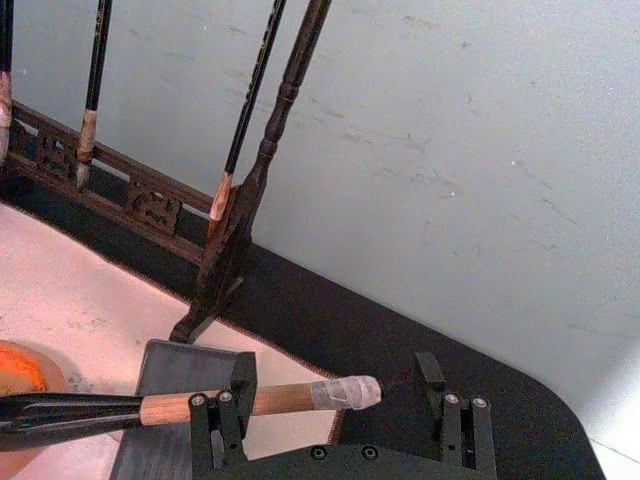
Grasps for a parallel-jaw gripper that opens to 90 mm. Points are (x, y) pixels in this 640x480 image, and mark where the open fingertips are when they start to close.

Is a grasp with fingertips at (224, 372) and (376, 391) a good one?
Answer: No

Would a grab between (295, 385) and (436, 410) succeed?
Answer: No

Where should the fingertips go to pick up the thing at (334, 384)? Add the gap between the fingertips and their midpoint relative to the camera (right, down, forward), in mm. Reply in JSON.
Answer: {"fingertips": [[232, 382], [392, 448]], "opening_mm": 88, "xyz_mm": [-3, 89, 200]}

